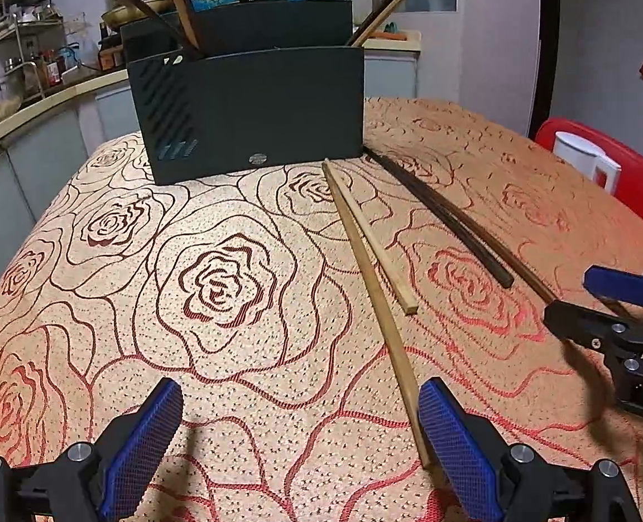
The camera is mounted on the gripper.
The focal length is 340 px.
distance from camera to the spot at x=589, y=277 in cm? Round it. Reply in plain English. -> From where the picture was taken, the spot at x=589, y=277 is about 18 centimeters away.
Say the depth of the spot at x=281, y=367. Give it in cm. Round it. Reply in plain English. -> The camera is separated from the spot at x=281, y=367 by 14 centimeters.
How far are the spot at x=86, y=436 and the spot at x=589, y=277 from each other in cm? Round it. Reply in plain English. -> From the spot at x=86, y=436 to the spot at x=589, y=277 it is 30 centimeters.
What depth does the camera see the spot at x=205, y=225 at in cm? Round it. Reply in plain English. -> Judging by eye, the spot at x=205, y=225 is 24 centimeters from the camera.
